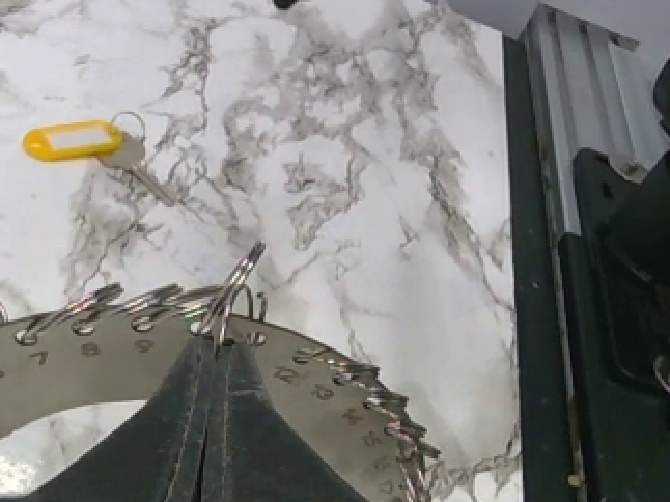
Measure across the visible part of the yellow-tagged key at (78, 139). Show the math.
Actual size ≈ 4.9 cm
Endpoints: (23, 147), (122, 134)
Size in pixels = sqrt((122 - 23)^2 + (147 - 134)^2) = 100 px
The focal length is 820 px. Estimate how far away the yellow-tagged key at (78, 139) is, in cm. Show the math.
Distance from the camera = focal length * actual size / size in pixels = 820 * 4.9 / 100 = 40.2 cm
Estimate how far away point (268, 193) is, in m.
0.413
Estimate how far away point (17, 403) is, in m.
0.167
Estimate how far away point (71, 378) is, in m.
0.167
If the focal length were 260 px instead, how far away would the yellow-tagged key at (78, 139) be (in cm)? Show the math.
Distance from the camera = focal length * actual size / size in pixels = 260 * 4.9 / 100 = 12.7 cm
